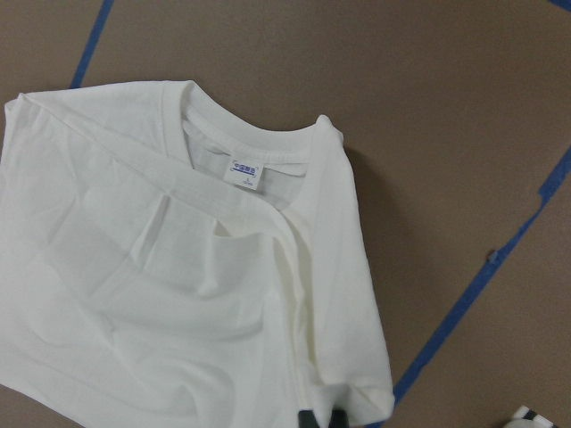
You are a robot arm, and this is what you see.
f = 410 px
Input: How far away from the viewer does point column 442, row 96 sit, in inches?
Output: 12.1
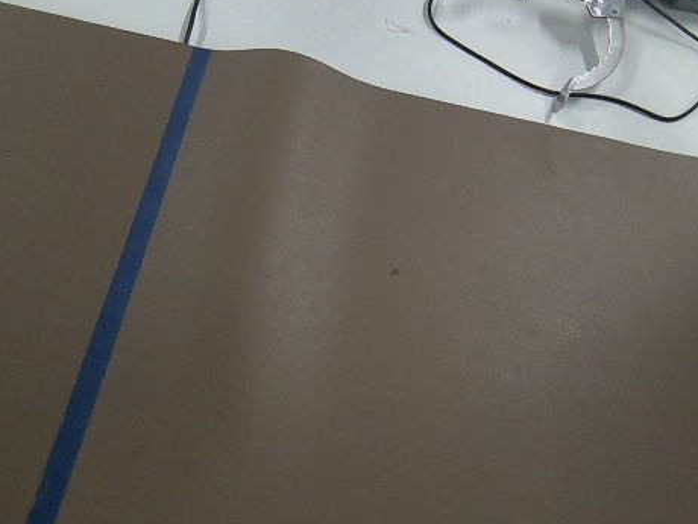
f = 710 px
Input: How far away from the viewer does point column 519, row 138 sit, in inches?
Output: 15.6
